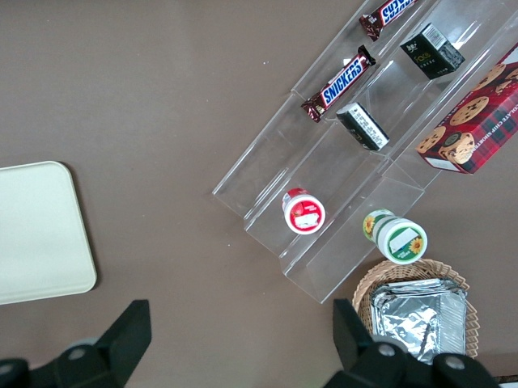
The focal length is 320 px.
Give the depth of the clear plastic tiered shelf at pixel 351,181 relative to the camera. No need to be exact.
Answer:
Approx. 61 centimeters
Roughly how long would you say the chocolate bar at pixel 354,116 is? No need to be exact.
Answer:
Approx. 8 centimeters
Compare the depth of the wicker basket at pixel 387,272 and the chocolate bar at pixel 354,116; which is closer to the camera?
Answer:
The chocolate bar
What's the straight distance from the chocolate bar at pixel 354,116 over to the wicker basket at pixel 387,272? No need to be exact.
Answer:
Approx. 36 centimeters
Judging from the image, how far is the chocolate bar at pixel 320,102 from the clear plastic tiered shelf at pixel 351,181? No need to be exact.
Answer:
Approx. 18 centimeters
